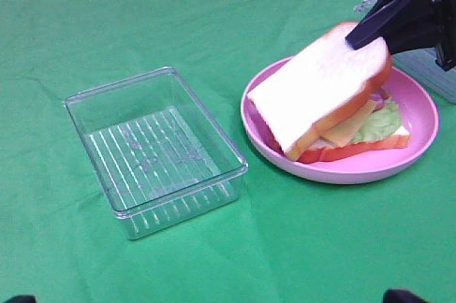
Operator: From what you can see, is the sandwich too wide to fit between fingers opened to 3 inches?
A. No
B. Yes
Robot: B.
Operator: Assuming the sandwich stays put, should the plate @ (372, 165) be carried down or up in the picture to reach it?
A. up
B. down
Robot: A.
